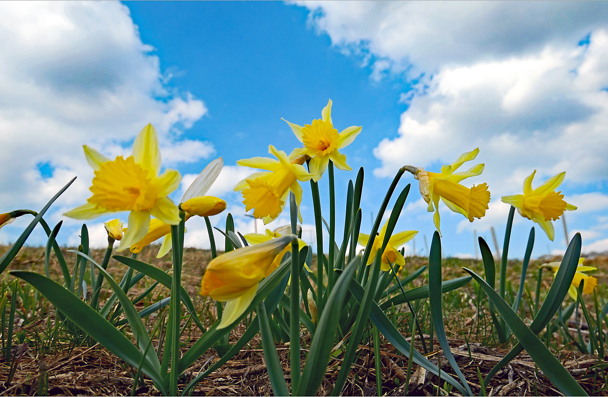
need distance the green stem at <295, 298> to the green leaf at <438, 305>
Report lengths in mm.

138 mm

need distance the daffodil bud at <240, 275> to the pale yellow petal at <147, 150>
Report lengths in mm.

100 mm

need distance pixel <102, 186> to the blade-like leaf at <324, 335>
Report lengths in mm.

155 mm

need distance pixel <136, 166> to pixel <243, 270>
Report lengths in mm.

91 mm

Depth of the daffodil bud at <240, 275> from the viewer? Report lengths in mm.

227 mm

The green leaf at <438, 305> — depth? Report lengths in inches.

12.9 in

